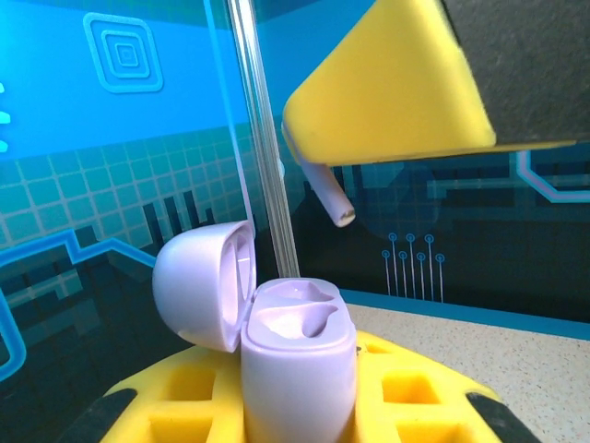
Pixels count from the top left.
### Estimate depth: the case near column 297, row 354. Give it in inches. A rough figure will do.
The camera is 2 inches from the case near column 297, row 354.

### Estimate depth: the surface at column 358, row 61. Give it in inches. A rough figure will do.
The camera is 3 inches from the surface at column 358, row 61.

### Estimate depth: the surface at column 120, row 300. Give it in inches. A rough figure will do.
The camera is 22 inches from the surface at column 120, row 300.

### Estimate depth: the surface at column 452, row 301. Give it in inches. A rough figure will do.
The camera is 28 inches from the surface at column 452, row 301.

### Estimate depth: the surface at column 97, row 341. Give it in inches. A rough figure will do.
The camera is 21 inches from the surface at column 97, row 341.

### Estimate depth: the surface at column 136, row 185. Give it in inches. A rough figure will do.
The camera is 23 inches from the surface at column 136, row 185.

